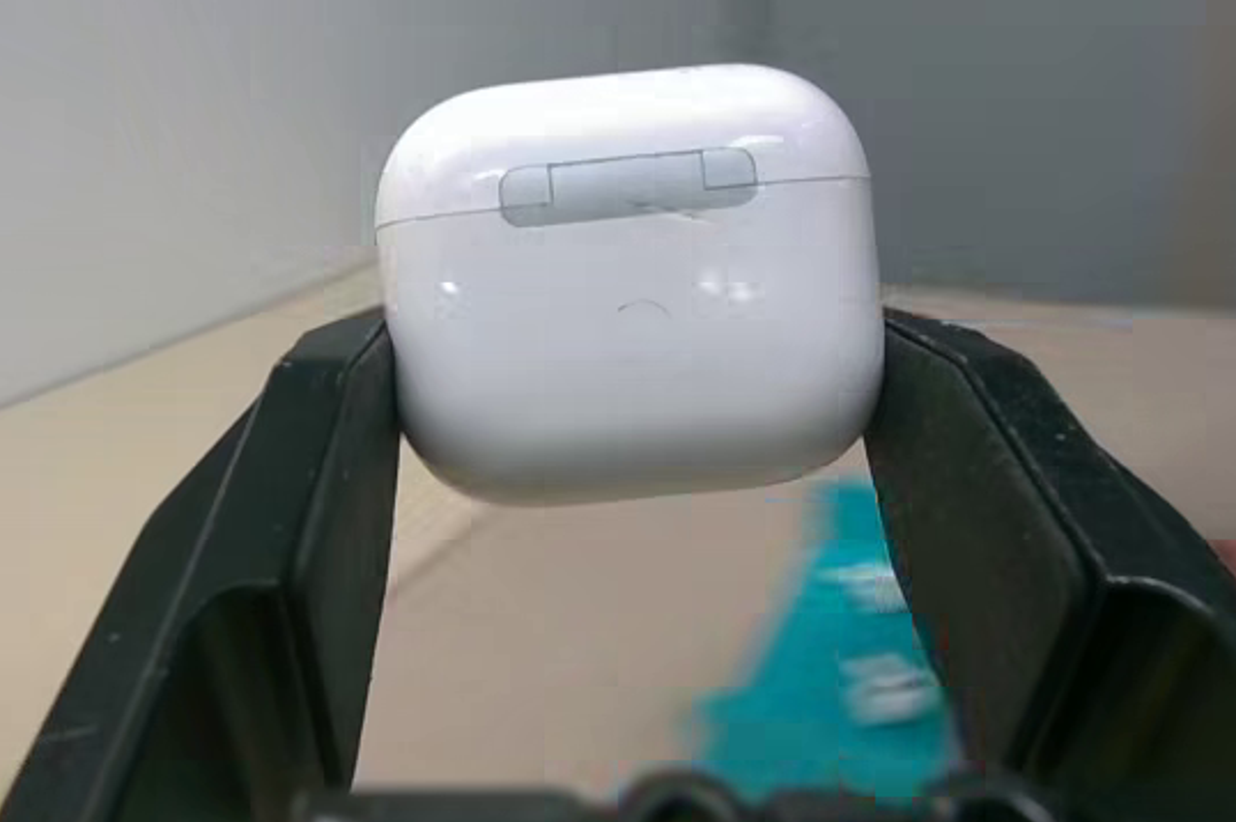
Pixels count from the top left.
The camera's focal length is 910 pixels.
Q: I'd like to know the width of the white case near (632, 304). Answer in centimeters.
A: It's about 4.9 centimeters across.
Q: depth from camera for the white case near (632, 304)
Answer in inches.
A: Looks like 3.4 inches.
